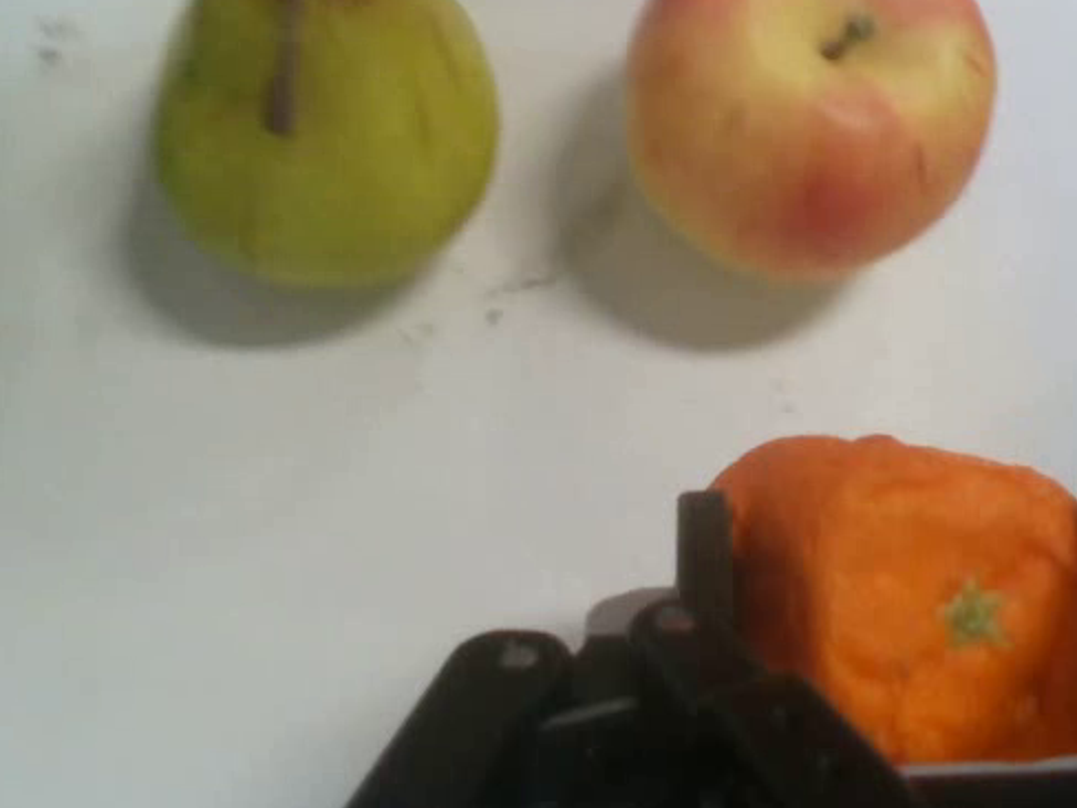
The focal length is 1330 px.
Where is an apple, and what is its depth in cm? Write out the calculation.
Location: (808, 89)
Endpoints: (627, 93), (996, 93)
Apparent size = 996 - 627 = 369 px
Physical size: about 7.7 cm
Distance = focal length * physical size / apparent size = 1330 * 7.7 / 369 = 27.8 cm
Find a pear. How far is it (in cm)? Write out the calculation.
Location: (318, 84)
Endpoints: (182, 28), (494, 151)
Apparent size = sqrt((494 - 182)^2 + (151 - 28)^2) = 335 px
Physical size: about 6.5 cm
Distance = focal length * physical size / apparent size = 1330 * 6.5 / 335 = 25.8 cm
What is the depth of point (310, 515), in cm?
29.4
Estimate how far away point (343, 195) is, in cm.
26.1
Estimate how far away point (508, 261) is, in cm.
32.0
